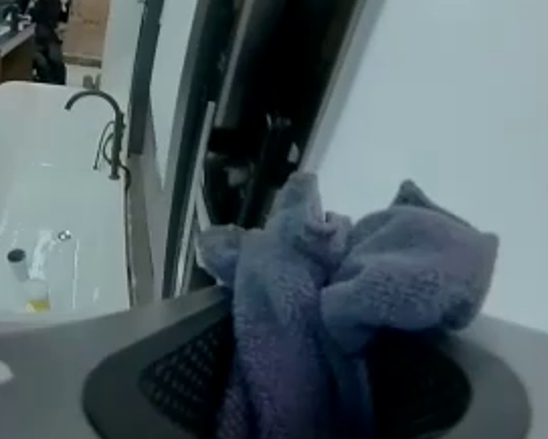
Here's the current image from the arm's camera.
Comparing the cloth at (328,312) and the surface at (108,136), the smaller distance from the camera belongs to the cloth at (328,312).
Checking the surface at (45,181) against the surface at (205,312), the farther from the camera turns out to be the surface at (45,181).
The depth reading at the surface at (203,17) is 22.5 centimetres.
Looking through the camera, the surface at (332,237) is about 8.9 centimetres away.
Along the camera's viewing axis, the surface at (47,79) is 201.4 centimetres out.
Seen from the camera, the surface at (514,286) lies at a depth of 9.8 centimetres.
